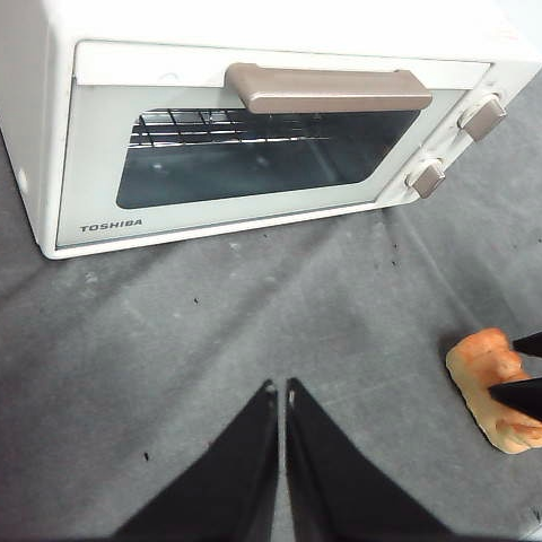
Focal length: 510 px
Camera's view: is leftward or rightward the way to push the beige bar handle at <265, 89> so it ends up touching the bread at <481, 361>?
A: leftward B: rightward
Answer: B
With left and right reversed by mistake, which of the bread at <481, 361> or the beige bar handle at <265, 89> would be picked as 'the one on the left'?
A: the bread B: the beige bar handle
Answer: A
